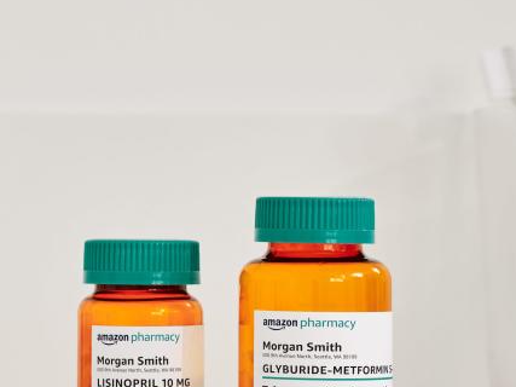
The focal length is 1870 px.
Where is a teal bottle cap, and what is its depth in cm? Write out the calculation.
Position in the image: (316, 219)
Edge pixels: (255, 218), (375, 221)
Span in the image = sqrt((375 - 255)^2 + (221 - 218)^2) = 120 px
True span: about 4.5 cm
Depth = focal length * true span / span in the image = 1870 * 4.5 / 120 = 70.1 cm
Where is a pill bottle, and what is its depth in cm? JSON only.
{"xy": [316, 354], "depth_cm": 69.4}
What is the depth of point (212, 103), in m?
0.925
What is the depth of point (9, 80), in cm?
92.5
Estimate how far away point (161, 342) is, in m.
0.713
